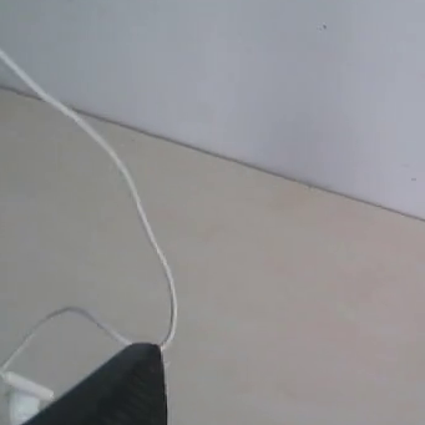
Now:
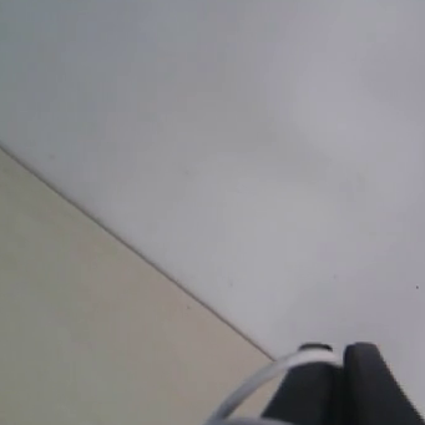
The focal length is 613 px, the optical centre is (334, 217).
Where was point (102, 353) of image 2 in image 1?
[68, 203]
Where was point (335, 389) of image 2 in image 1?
on the gripper
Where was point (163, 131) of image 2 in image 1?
out of view
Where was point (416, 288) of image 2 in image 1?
[325, 31]
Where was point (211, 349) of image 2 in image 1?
[170, 170]
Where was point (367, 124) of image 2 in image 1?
out of view
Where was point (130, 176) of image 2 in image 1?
[23, 32]
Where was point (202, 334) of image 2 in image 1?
[157, 160]
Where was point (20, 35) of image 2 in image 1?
out of view
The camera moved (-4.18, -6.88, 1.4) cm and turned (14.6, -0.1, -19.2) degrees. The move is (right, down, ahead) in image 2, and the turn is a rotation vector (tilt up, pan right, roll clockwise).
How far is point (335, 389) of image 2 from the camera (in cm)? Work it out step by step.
In image 1: it moves with the camera, so can't triangulate
Depth ≈ 10.1 cm
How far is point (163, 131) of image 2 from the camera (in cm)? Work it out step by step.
In image 1: out of view, so can't triangulate
Depth ≈ 55.9 cm
